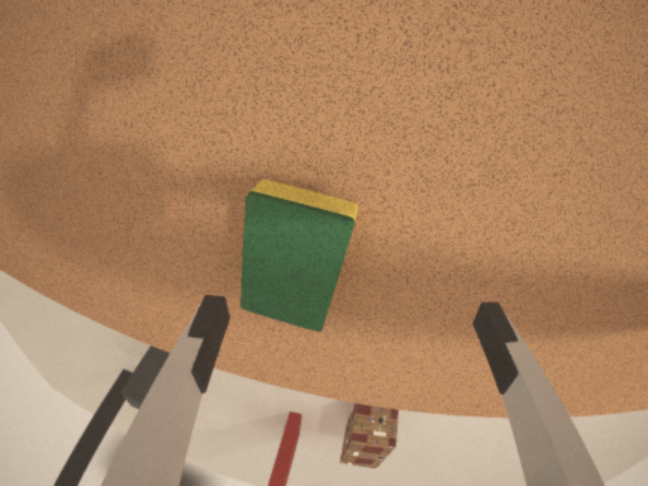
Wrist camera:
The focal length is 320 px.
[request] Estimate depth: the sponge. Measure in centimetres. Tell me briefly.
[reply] 19.1cm from the camera.
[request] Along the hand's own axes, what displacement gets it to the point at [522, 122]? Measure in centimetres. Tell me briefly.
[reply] Estimate: 9.7cm to the right, 5.6cm up and 8.5cm forward.
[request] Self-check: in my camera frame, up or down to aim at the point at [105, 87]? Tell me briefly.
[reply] Needs to go up.
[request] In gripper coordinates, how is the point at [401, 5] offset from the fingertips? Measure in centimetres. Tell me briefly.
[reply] The move is 2.6cm to the right, 11.0cm up and 9.5cm forward.
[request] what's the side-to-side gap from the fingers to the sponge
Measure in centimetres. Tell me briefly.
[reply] 3.2cm to the left to line up with the sponge.
